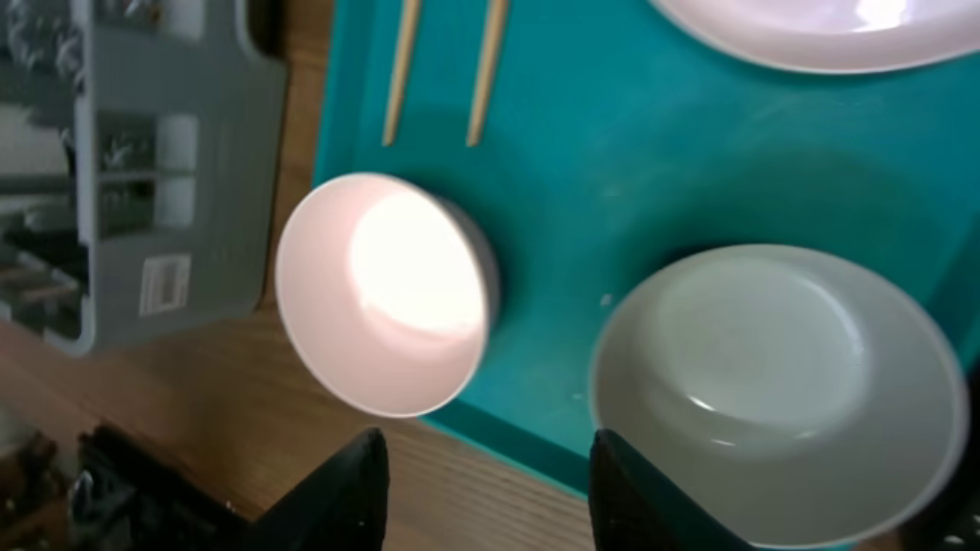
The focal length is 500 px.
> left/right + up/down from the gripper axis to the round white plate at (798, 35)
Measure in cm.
It's 11.5cm to the right and 7.6cm up.
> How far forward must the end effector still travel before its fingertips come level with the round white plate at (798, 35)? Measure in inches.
About 5.2in, forward only.
